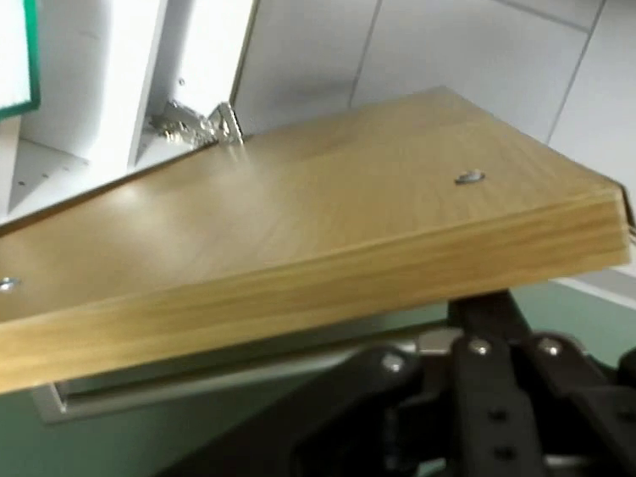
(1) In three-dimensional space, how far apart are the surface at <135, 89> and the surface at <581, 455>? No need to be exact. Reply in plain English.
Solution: The distance is about 53 cm.
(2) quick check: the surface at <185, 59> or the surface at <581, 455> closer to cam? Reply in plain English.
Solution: That's the surface at <581, 455>.
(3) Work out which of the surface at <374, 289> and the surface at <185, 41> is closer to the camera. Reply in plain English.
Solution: It's the surface at <374, 289>.
